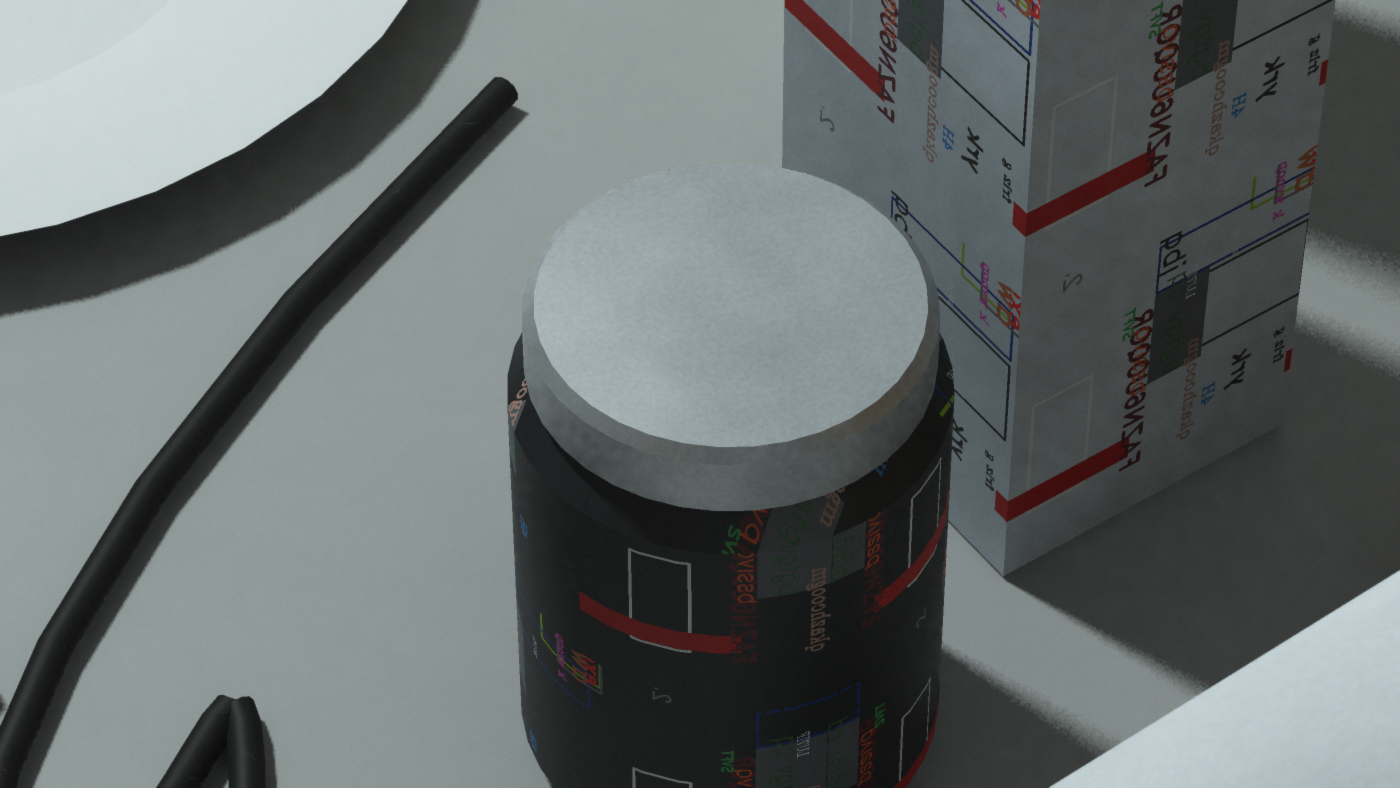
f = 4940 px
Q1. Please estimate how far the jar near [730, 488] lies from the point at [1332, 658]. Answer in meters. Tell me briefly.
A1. About 0.359 m apart.

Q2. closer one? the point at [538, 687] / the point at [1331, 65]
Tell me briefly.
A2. The point at [538, 687] is closer.

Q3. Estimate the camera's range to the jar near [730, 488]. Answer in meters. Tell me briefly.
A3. 0.783 m, roughly.

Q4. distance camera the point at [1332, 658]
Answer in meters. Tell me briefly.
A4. It's about 0.428 m away.

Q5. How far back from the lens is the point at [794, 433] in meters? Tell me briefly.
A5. Close to 0.781 m.

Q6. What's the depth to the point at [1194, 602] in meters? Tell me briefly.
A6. Roughly 0.897 m from the viewpoint.

